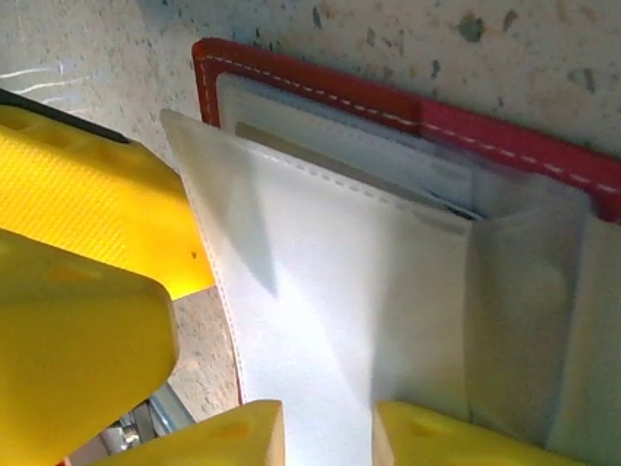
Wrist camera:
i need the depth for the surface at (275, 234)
Somewhere near 0.097m.
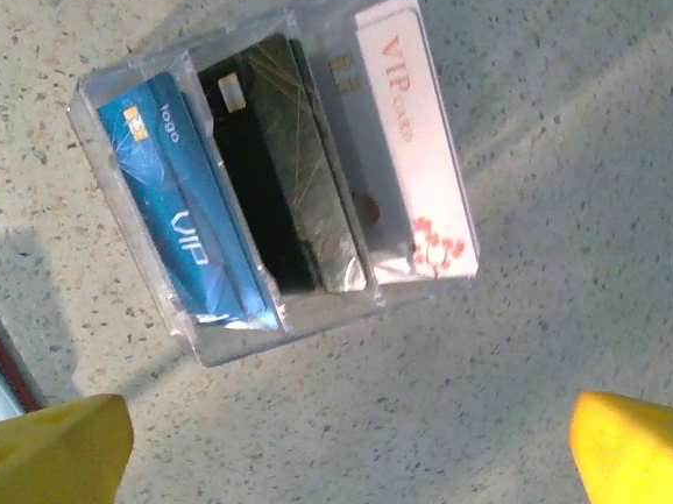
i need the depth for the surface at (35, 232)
Somewhere near 0.183m.
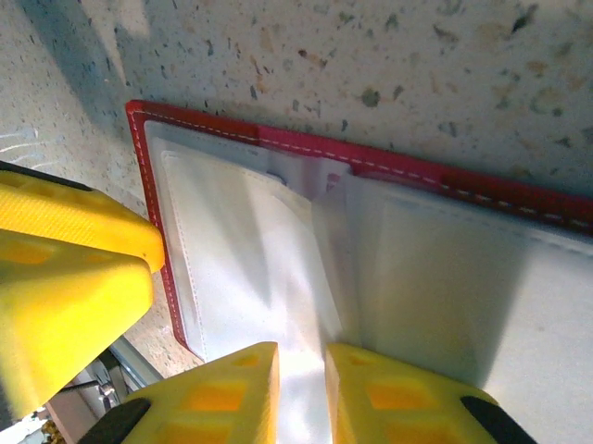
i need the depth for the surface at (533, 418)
Somewhere near 0.068m.
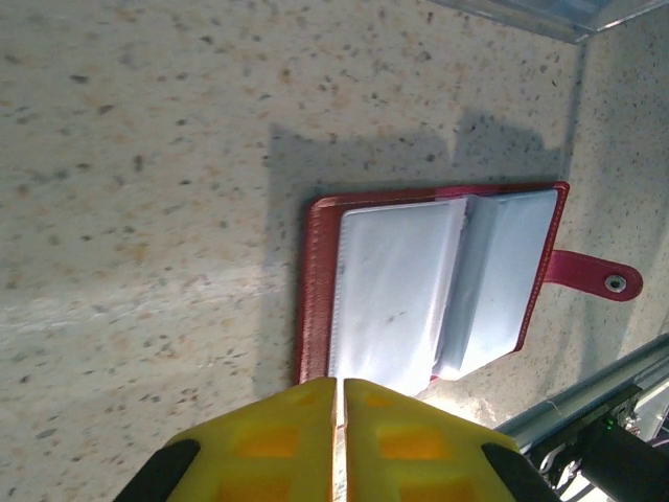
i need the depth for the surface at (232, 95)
Somewhere near 0.110m.
